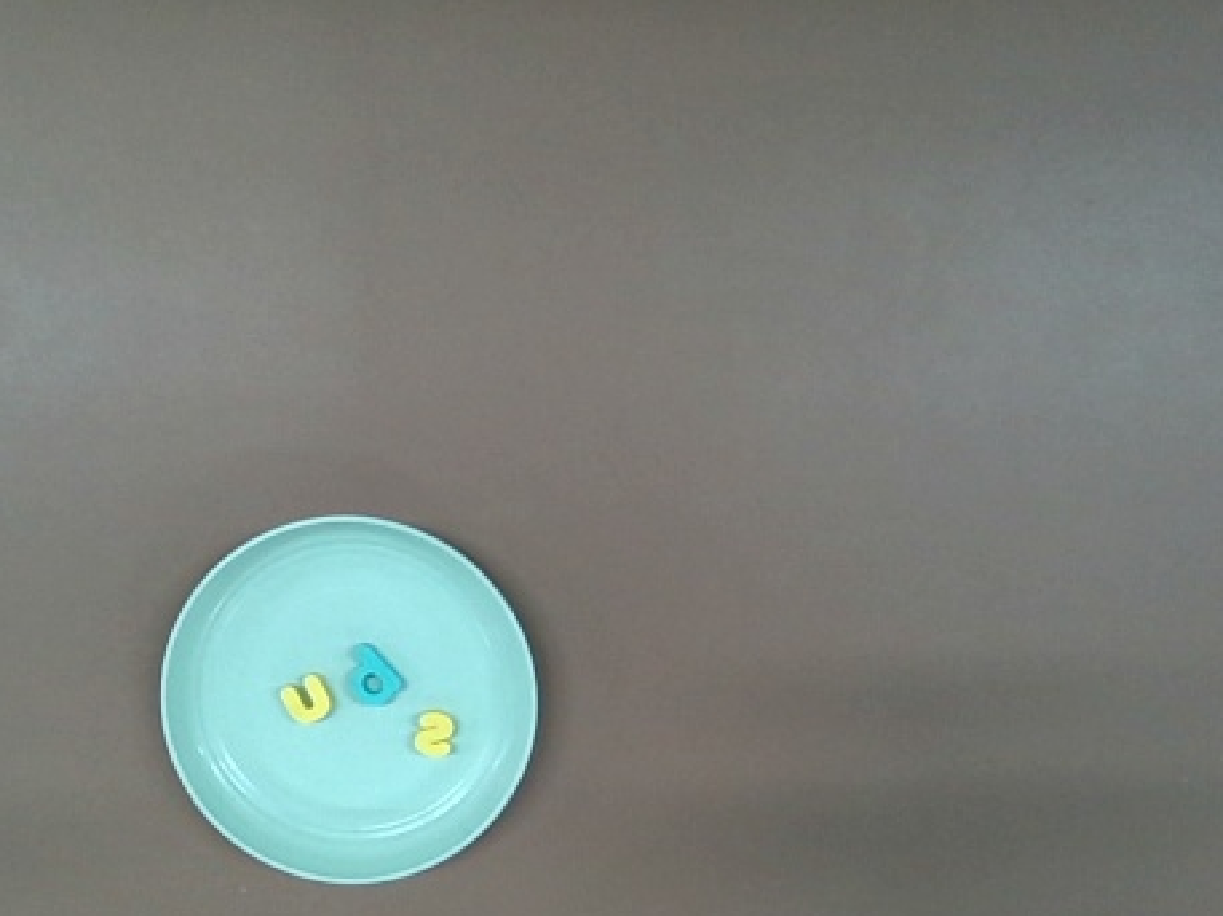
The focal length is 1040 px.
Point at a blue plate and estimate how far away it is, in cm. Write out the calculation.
Location: (349, 796)
Edge pixels: (161, 700), (536, 700)
Span in pixels = 536 - 161 = 375 px
Real span ≈ 19.9 cm
Distance from the camera = focal length * real span / span in pixels = 1040 * 19.9 / 375 = 55.2 cm
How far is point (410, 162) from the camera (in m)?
0.532
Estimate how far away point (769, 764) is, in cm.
57.2
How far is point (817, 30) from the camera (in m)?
0.520
